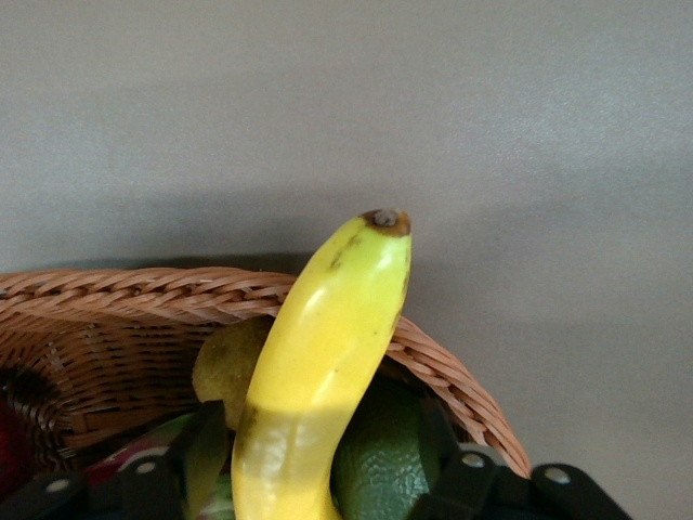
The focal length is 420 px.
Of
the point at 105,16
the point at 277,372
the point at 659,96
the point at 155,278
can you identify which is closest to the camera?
the point at 277,372

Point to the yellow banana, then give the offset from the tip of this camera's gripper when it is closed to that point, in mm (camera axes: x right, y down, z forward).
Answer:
[325, 358], offset (3, -30, -32)

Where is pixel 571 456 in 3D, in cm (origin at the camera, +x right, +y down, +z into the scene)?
(12.7, 11.2, 23.8)

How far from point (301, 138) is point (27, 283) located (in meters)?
0.14

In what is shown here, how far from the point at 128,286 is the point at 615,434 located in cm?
26.4

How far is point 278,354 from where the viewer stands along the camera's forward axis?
0.453ft

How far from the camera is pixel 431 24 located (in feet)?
0.66

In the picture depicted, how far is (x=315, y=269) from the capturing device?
13.1 centimetres

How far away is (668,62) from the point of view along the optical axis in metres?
0.19

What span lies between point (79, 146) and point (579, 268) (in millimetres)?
279

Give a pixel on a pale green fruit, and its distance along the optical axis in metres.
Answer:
[226, 363], 0.184 metres

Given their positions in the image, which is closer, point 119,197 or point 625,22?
point 625,22

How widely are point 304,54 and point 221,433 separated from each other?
17.8 centimetres

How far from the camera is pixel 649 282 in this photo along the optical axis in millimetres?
213

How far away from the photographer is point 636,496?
0.784ft

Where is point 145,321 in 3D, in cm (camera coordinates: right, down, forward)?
(-11.5, 3.4, 23.5)

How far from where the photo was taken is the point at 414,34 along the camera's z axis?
0.664ft

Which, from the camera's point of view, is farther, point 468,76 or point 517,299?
point 517,299

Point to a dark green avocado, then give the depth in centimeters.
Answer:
(390, 460), 17.0 centimeters

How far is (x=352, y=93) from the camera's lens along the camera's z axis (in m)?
0.21
